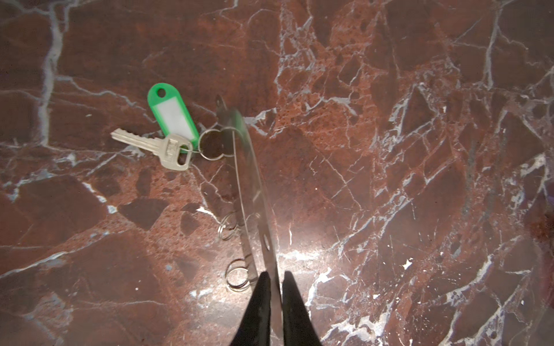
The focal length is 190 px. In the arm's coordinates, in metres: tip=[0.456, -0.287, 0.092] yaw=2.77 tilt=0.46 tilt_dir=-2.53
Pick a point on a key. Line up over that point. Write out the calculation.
Key: at (164, 148)
Going straight down, the gripper lands at: (250, 226)
Gap right in the picture: about -0.064 m
Gap up in the picture: about 0.062 m
Picture right, in the arm's axes = (cos(yaw), sin(yaw)) = (cos(2.77), sin(2.77)) = (-0.932, 0.363)
Picture up, in the arm's axes = (-sin(yaw), cos(yaw)) = (-0.363, -0.932)
Move = gap right * picture right + gap up * picture up = -0.064 * (-0.932, 0.363) + 0.062 * (-0.363, -0.932) = (0.037, -0.081) m
New position = tip + move = (0.456, -0.287) + (0.037, -0.081) = (0.493, -0.368) m
Length of the move = sqrt(0.037^2 + (-0.081)^2) = 0.089 m
Lined up before the move (within 0.02 m)? 0.089 >= 0.02, so no
